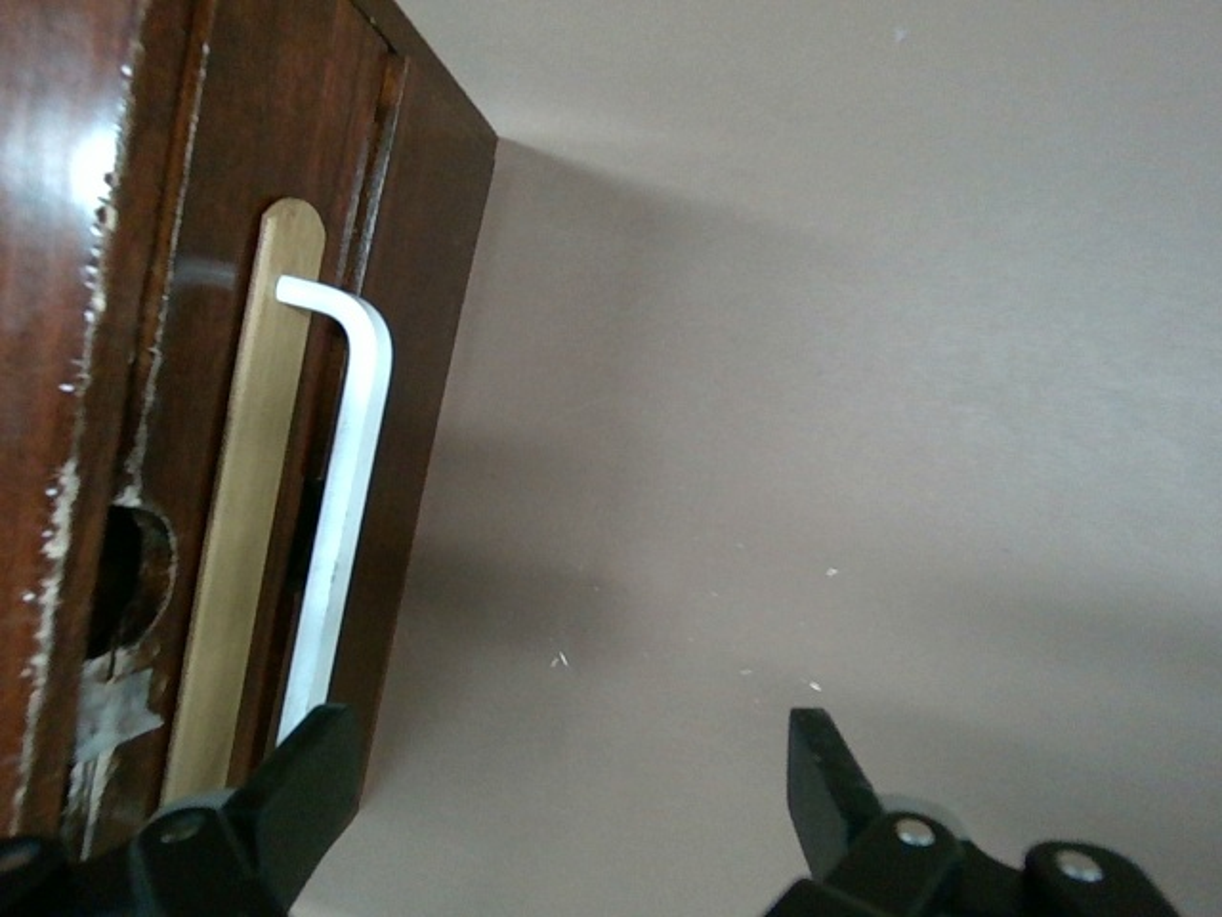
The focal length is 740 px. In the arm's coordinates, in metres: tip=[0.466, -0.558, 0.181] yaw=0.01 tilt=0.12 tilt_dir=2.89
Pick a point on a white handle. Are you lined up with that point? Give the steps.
White handle: pixel (367, 381)
Spot straight below the gripper: (641, 574)
Gap right in the image ≈ -0.062 m
Gap up in the image ≈ 0.085 m
Image right, in the arm's axes = (cos(yaw), sin(yaw)) = (cos(0.01), sin(0.01)) = (1.000, 0.010)
Image up, in the arm's axes = (-sin(yaw), cos(yaw)) = (-0.010, 1.000)
Move = gap right · image right + gap up · image up = -0.062 · (1.000, 0.010) + 0.085 · (-0.010, 1.000) = (-0.063, 0.084) m
Target = tip + move = (0.466, -0.558) + (-0.063, 0.084) = (0.403, -0.474) m
Distance to move = √((-0.063)² + 0.084²) = 0.105 m
Lined up (within 0.02 m)? 0.105 ≥ 0.02, so no
